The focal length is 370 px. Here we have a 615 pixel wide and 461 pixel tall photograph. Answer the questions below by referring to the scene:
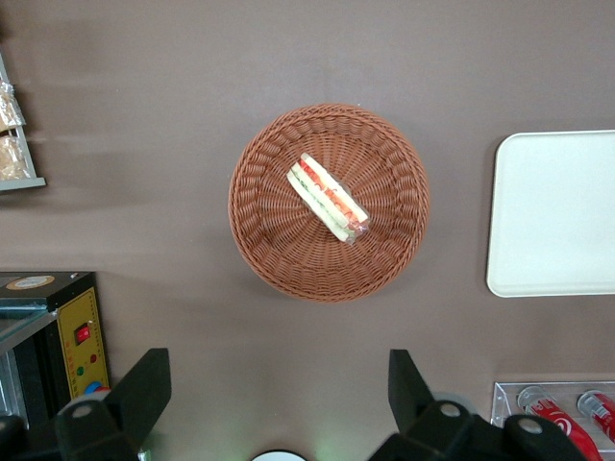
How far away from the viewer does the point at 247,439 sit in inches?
27.63

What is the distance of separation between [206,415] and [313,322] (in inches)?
10.90

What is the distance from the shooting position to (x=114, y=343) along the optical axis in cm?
66.0

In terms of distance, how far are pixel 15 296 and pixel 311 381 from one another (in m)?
0.48

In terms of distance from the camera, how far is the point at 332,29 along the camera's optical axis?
538 millimetres

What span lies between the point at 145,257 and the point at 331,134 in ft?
1.20

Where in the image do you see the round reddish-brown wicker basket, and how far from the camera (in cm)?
(260, 240), 58.8 cm

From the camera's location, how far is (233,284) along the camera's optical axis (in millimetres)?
631

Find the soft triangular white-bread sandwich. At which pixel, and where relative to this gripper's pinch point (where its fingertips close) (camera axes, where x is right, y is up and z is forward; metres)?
[327, 198], offset (0.035, 0.102, 0.335)

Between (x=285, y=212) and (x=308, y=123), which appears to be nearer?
(x=308, y=123)

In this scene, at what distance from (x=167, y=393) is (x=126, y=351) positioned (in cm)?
60.1

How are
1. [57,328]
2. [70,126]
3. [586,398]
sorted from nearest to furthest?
[57,328] → [70,126] → [586,398]

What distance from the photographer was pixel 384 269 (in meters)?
0.57

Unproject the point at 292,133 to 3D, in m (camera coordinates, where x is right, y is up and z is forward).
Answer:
(-0.026, 0.149, 0.541)

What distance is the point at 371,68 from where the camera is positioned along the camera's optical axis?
1.802 ft

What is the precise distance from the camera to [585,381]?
0.66 metres

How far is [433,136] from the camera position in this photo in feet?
1.87

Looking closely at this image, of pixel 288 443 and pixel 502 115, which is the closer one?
pixel 502 115

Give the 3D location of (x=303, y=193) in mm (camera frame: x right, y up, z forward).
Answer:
(-10, 59, 524)
